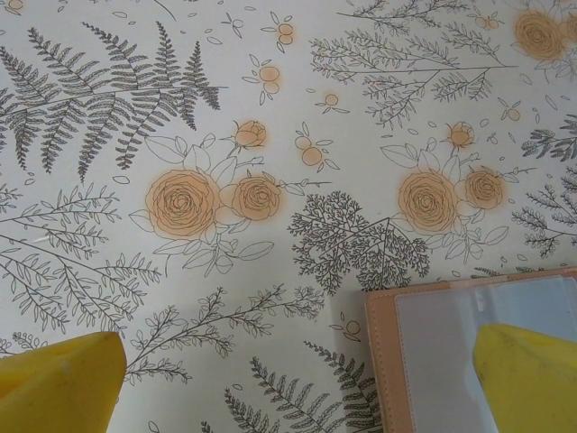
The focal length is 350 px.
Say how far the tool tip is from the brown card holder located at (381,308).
Around 4.4 inches

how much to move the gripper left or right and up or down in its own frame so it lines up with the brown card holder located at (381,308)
Right 1.9 inches and down 2.3 inches

